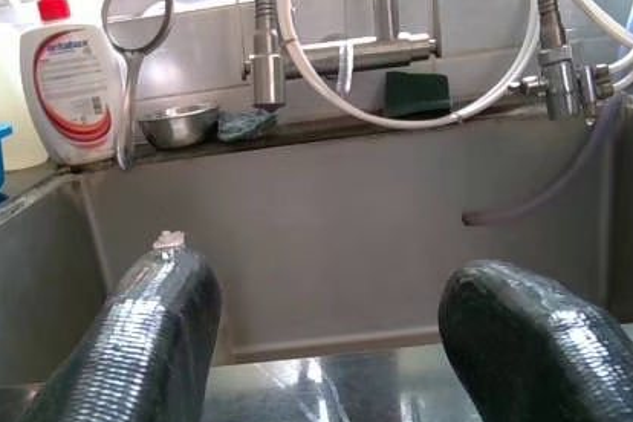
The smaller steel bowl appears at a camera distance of 59.4 cm.
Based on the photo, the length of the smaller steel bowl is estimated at 7.2 cm.
